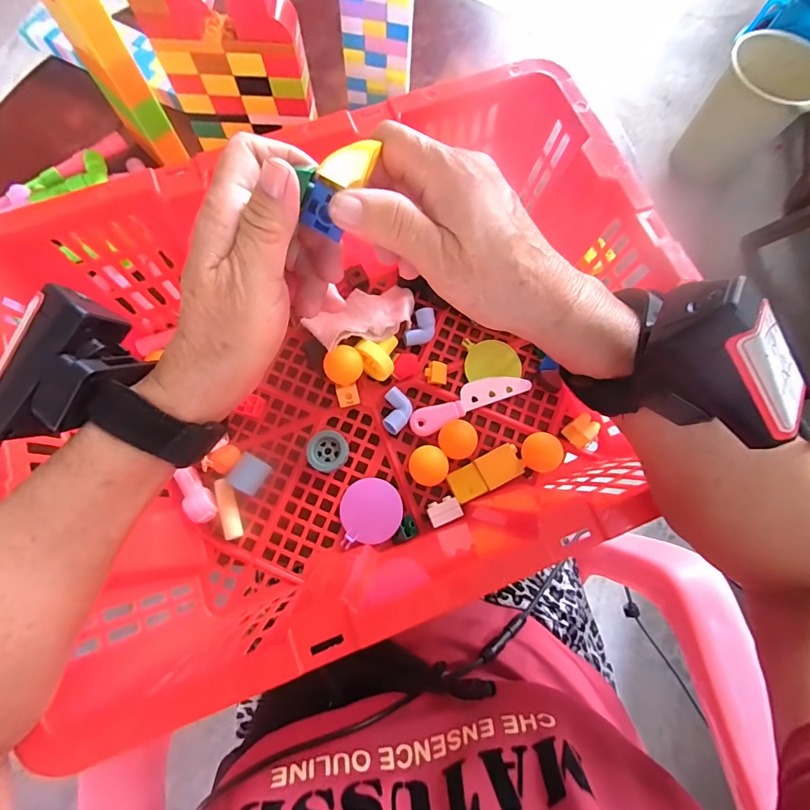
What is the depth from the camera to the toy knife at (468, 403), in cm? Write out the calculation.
Edge pixels: (412, 430), (525, 379)
Actual size parallel to the image plane ≈ 12.4 cm
Apparent size = √((525 - 412)² + (430 - 379)²) = 124 px
Focal length ≈ 420 px
Depth = focal length × actual size / apparent size = 420 × 12.4 / 124 = 42.0 cm
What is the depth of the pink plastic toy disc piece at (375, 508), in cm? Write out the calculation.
Edge pixels: (371, 477), (371, 545)
Actual size parallel to the image plane ≈ 6.3 cm
Apparent size = 545 - 477 = 68 px
Depth = focal length × actual size / apparent size = 420 × 6.3 / 68 = 38.9 cm
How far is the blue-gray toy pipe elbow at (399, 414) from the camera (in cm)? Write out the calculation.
Edge pixels: (397, 387), (393, 436)
Actual size parallel to the image plane ≈ 4.8 cm
Apparent size = √((397 - 393)² + (436 - 387)²) = 49 px
Depth = focal length × actual size / apparent size = 420 × 4.8 / 49 = 41.1 cm
